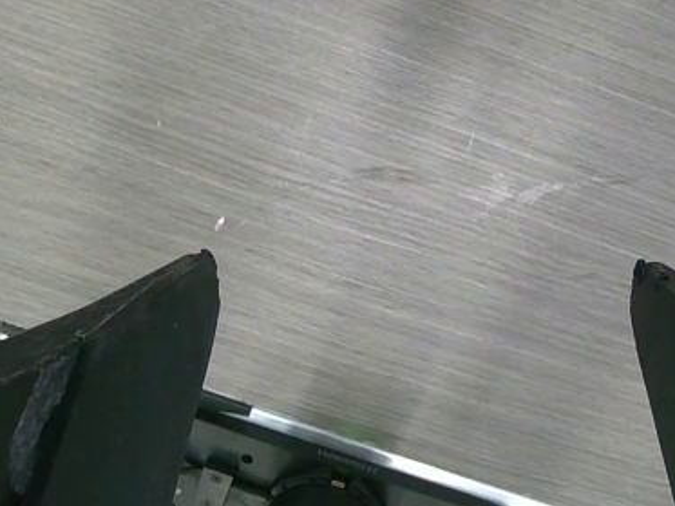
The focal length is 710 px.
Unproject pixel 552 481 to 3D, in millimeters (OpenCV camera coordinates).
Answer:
(118, 125, 388)

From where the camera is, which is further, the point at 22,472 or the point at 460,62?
the point at 460,62

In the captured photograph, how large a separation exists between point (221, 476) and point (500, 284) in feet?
0.624

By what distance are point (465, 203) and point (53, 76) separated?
7.69 inches

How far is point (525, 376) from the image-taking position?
1.186 feet

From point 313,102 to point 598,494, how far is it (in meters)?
0.263

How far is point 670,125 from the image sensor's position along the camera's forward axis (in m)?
0.294

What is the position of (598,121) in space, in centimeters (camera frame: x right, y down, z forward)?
(11.5, -5.8, 29.9)

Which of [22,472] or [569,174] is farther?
[569,174]

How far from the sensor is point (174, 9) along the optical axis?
30.9 cm

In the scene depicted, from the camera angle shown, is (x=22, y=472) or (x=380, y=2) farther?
(x=380, y=2)

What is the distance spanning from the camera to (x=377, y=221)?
0.337 meters

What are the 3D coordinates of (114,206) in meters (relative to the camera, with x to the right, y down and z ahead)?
(-0.105, -0.023, 0.355)

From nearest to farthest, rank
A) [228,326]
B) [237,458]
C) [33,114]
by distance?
[33,114], [228,326], [237,458]

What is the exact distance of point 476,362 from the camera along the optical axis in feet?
1.188

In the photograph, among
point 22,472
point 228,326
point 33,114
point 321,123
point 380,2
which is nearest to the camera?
point 22,472

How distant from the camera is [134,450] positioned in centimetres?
11.5

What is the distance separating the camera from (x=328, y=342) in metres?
0.370

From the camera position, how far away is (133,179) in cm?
34.8

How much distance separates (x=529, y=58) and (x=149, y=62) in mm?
168

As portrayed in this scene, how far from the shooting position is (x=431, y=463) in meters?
0.394

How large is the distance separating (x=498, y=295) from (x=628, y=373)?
81 mm

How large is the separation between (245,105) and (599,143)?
161 mm
